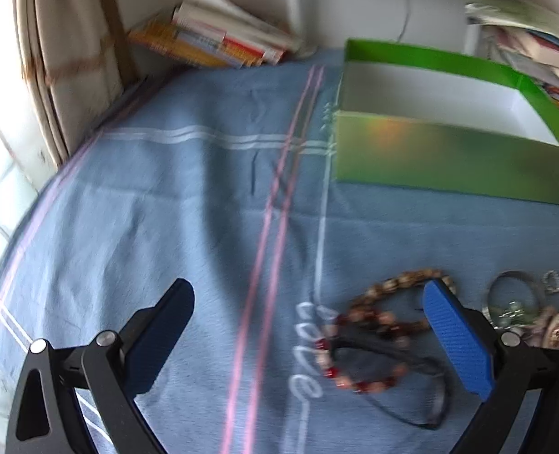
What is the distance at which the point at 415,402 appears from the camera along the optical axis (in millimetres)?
132

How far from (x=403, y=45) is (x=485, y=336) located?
1.171 ft

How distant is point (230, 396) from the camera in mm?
150

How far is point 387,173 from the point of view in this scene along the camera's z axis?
0.223 meters

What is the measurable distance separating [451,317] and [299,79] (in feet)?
1.264

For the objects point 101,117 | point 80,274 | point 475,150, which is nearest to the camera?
point 475,150

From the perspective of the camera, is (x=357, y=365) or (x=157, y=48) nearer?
(x=357, y=365)

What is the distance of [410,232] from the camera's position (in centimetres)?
20.5

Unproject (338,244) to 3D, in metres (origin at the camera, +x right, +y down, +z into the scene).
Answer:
(0.044, 0.013, 0.208)

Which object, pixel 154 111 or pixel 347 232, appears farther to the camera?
pixel 154 111

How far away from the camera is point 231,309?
186 mm

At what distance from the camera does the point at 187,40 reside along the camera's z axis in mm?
392

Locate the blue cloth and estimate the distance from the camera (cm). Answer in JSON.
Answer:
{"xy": [198, 203], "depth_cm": 24.5}

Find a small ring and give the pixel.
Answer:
[552,281]

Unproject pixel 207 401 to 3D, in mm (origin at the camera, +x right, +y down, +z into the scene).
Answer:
(-48, 111, 149)

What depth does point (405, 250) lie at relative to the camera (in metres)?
0.196

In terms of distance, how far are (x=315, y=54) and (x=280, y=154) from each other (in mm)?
321

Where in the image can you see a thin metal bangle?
(512,290)

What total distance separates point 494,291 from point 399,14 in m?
0.535

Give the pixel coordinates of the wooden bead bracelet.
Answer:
(399, 278)

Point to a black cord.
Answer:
[403,385]

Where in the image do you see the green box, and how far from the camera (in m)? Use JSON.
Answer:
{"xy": [453, 139], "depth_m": 0.175}

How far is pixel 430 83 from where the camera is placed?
0.306 meters
